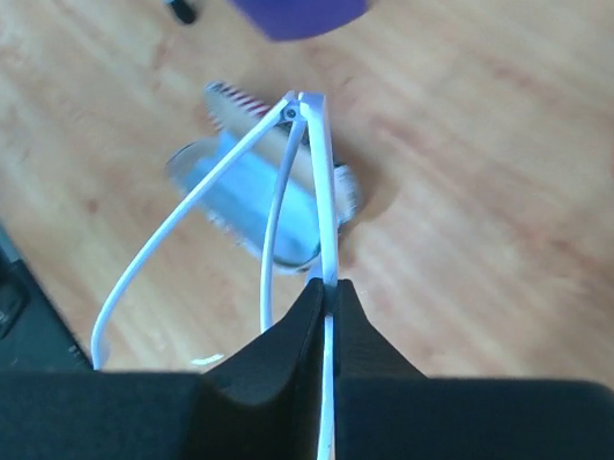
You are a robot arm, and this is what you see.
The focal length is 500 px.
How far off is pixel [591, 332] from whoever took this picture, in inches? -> 11.5 in
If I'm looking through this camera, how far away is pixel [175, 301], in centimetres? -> 46.8 cm
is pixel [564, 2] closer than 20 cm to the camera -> no
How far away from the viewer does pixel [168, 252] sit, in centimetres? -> 47.5 cm
